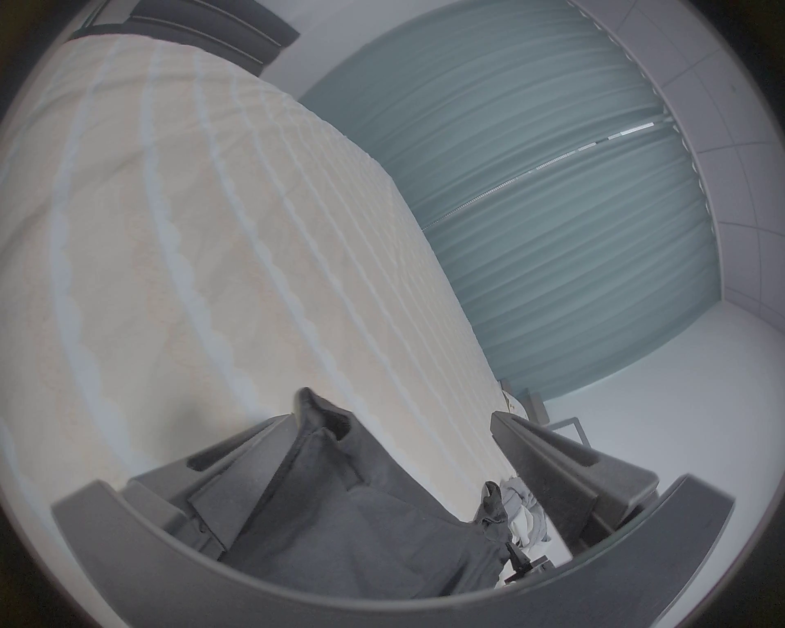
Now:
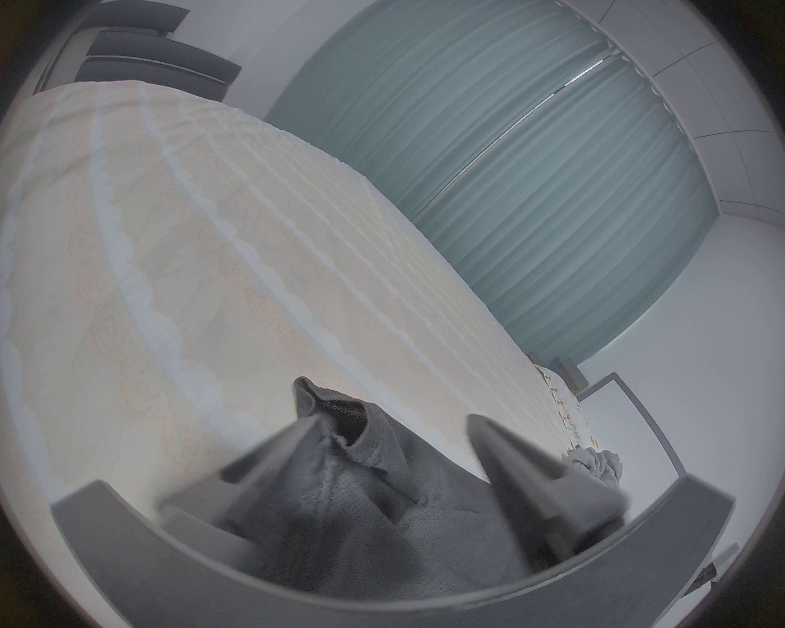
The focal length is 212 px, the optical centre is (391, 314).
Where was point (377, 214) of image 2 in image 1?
[390, 226]
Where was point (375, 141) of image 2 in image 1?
[409, 142]
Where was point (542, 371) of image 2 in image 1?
[508, 398]
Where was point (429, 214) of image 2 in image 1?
[441, 227]
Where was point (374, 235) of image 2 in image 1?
[382, 253]
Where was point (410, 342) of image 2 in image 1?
[388, 363]
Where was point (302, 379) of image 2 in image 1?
[306, 389]
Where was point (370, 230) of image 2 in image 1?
[380, 247]
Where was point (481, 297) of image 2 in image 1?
[469, 316]
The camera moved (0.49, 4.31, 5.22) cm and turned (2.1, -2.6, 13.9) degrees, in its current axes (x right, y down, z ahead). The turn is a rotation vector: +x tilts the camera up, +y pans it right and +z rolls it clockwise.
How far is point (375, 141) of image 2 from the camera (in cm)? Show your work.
Match in image 1: (409, 142)
Lens distortion: too large to triangulate
Depth ~ 117.0 cm
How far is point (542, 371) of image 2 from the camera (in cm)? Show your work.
Match in image 1: (508, 398)
Lens distortion: too large to triangulate
Depth ~ 115.7 cm
